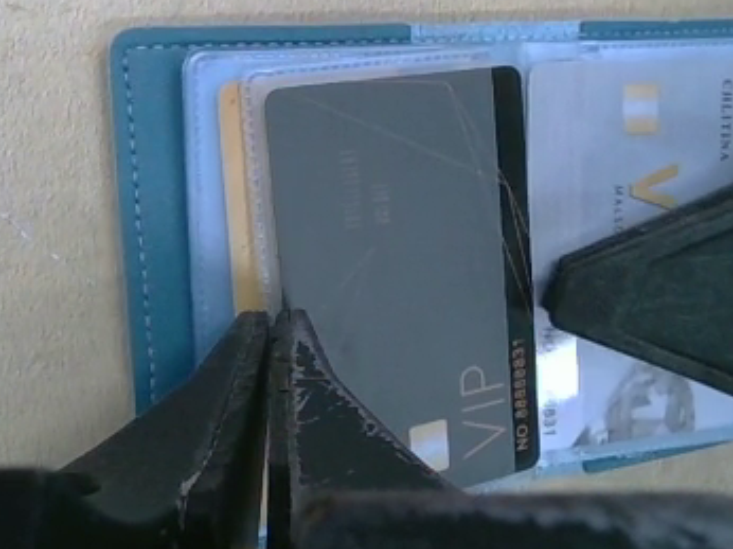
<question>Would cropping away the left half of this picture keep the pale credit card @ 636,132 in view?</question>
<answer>yes</answer>
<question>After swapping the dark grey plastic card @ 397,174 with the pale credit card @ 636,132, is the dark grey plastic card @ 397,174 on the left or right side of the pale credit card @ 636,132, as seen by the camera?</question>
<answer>right</answer>
